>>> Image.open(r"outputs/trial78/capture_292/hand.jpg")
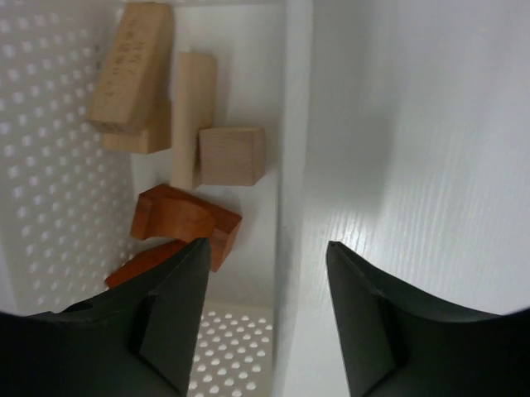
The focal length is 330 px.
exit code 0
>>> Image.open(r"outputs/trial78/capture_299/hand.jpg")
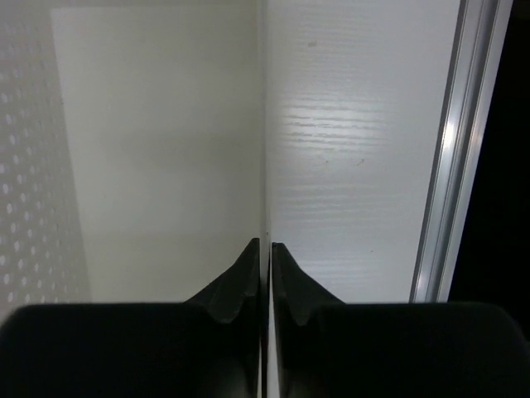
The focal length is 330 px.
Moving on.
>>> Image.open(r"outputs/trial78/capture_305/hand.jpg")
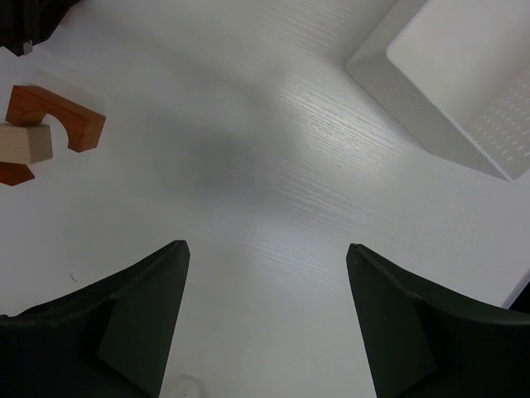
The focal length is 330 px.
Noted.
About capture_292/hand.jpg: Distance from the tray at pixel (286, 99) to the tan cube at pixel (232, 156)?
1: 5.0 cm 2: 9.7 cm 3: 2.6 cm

1

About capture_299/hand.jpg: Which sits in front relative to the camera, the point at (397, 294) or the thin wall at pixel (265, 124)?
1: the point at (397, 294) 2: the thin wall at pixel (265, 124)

2

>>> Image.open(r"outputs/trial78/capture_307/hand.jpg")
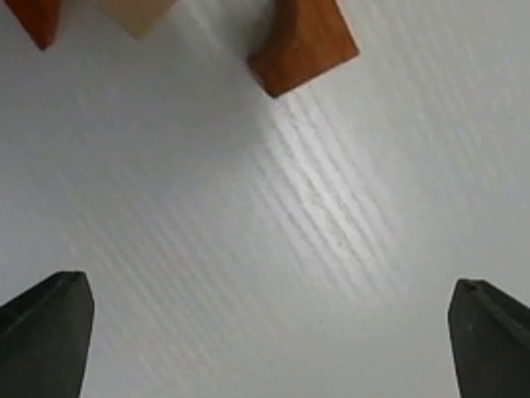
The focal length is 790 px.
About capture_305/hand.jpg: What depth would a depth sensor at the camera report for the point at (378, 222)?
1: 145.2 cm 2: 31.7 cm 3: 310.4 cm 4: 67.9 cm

2

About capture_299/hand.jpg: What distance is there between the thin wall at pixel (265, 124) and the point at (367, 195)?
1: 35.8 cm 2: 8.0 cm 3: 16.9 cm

2

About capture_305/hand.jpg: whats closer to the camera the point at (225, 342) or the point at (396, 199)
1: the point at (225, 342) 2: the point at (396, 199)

2

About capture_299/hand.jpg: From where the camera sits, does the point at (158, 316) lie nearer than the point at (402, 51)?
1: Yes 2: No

1

